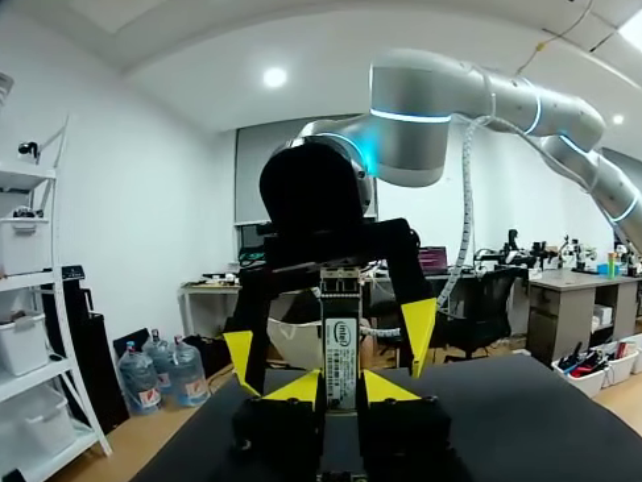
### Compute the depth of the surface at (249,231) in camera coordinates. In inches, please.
About 134.6 inches.

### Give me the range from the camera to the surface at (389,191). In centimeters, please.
About 294.5 centimeters.

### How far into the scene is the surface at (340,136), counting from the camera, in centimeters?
About 32.4 centimeters.

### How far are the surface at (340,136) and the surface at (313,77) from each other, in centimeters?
About 230.2 centimeters.

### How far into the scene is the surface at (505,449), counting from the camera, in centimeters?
About 21.7 centimeters.

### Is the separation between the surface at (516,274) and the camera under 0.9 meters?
No.

